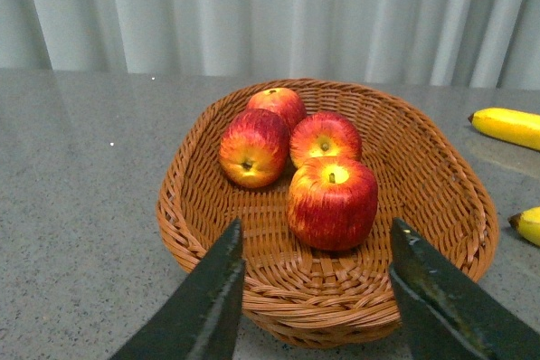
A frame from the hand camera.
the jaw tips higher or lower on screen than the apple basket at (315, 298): Higher.
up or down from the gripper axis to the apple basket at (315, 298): Down.
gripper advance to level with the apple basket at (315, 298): 41 millimeters.
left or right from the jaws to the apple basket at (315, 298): Right.
